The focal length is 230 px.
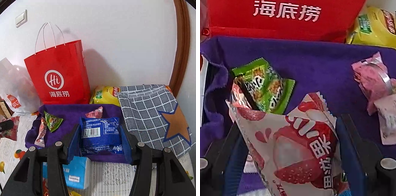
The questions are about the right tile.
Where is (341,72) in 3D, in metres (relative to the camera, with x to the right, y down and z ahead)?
(0.073, -0.042, 0.379)

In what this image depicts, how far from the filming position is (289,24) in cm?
32.8

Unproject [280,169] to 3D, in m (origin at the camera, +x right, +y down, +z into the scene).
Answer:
(-0.008, 0.032, 0.100)

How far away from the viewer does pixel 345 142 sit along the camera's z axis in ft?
0.326

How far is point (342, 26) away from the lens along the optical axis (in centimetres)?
34.4

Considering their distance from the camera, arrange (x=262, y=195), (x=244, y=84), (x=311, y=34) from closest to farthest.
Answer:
(x=262, y=195) < (x=244, y=84) < (x=311, y=34)

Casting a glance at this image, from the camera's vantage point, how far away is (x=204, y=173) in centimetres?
7.3

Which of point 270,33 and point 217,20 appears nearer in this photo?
point 217,20

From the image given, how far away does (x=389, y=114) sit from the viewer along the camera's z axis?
328 millimetres

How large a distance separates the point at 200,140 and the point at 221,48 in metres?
0.151

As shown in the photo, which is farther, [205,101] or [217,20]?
[217,20]

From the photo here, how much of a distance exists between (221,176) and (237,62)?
28.8 cm

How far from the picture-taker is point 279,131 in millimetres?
106

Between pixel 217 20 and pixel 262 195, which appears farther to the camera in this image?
pixel 217 20

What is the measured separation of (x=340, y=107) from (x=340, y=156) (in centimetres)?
24.2

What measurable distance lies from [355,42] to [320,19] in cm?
9.9

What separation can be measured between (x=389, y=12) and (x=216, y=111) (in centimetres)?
44.0

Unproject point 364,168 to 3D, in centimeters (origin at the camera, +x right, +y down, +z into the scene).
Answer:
(2.3, 2.6, 7.7)

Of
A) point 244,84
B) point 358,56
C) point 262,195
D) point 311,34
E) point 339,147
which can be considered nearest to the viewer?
point 339,147

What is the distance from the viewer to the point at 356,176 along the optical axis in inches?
3.21

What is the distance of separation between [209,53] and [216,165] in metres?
0.255

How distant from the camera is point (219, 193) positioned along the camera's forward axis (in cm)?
7.0

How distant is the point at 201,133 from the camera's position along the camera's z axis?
9.54 inches
